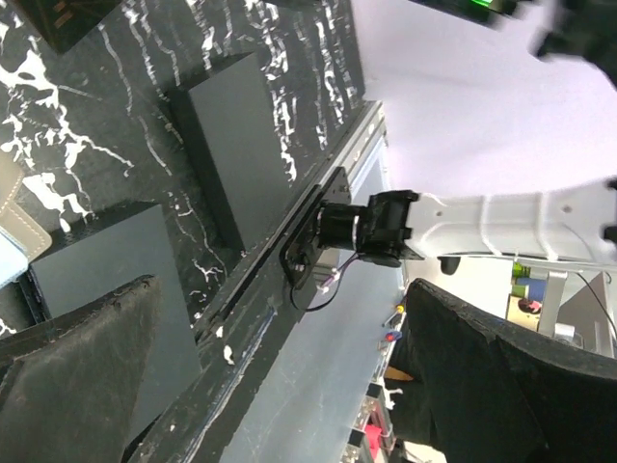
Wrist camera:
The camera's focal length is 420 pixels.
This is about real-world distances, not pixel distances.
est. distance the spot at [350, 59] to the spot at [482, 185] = 34.5 centimeters
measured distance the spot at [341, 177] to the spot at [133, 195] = 37.7 centimeters
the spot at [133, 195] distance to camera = 30.7 centimeters
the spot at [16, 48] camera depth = 22.7 centimeters
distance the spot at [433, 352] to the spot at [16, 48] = 26.6 centimeters
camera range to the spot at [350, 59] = 63.4 centimeters
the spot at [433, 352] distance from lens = 12.4 centimeters
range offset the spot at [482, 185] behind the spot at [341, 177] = 14.8 centimeters
